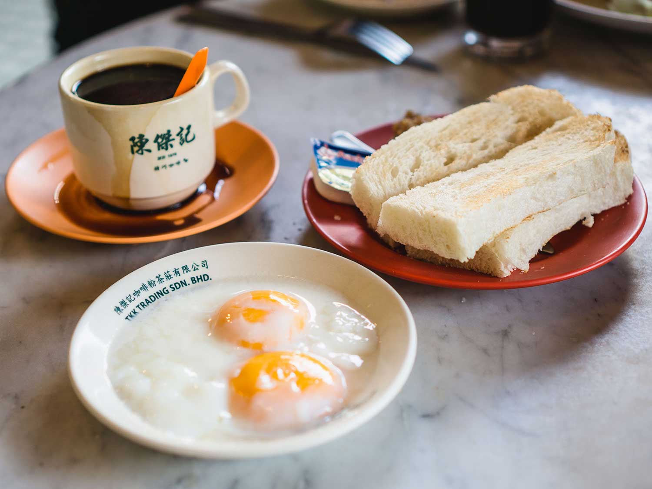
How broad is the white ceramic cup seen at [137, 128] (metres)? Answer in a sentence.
It measures about 0.085 m.

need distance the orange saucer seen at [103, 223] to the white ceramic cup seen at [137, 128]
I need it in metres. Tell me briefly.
Roughly 0.058 m in a straight line.

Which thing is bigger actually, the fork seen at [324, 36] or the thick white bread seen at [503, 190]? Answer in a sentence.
I'd go with the fork.

